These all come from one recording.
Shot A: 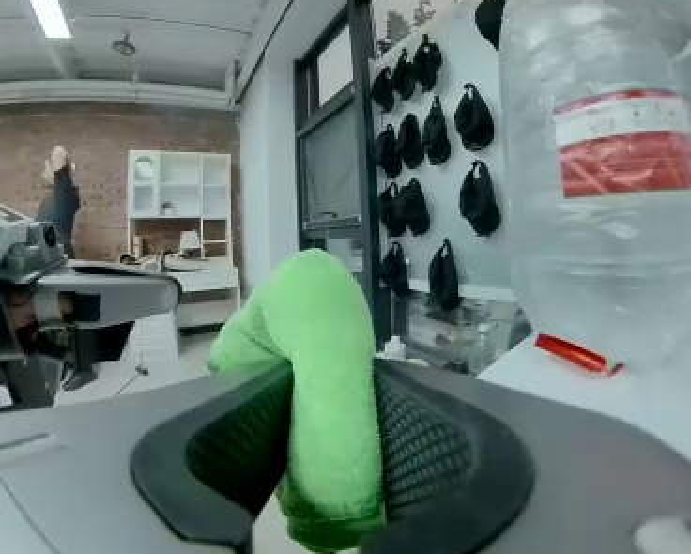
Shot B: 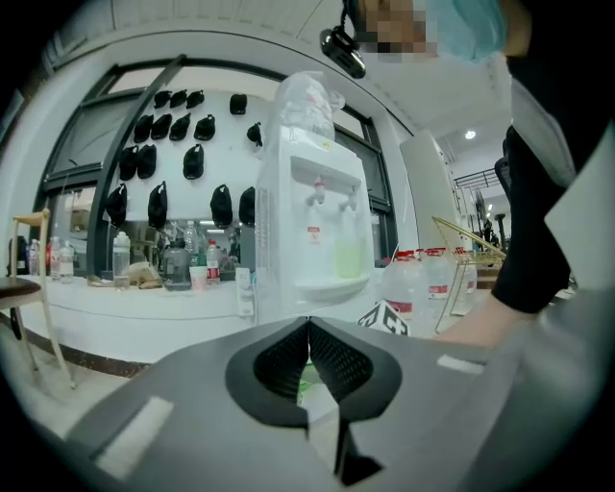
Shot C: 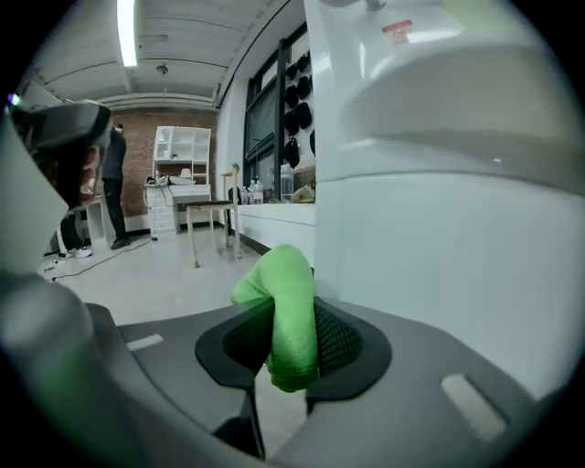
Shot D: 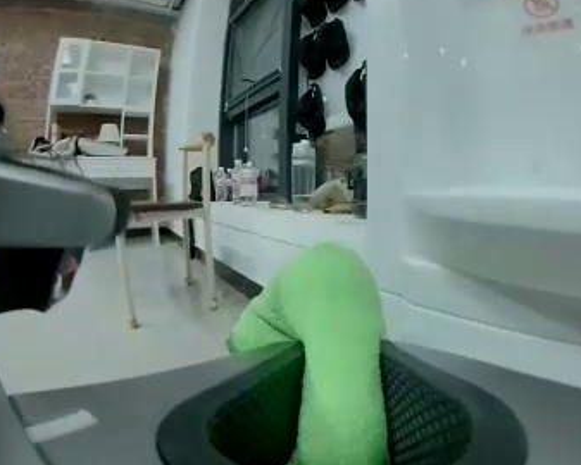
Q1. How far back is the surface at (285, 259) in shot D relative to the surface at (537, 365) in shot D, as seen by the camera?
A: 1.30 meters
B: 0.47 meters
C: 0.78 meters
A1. C

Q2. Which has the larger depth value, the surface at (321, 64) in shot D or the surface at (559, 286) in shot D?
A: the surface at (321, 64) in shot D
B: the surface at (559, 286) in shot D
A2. A

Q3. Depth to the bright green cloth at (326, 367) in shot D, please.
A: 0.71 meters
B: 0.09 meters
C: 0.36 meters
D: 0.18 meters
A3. B

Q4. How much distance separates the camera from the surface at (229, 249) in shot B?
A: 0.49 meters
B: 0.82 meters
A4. B

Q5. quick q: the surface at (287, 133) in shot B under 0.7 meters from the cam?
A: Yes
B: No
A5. A

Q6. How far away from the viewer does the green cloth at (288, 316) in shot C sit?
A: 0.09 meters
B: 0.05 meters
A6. A

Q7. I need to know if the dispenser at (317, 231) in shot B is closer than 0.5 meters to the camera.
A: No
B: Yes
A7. B

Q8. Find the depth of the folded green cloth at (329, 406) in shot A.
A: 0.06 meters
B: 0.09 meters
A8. B

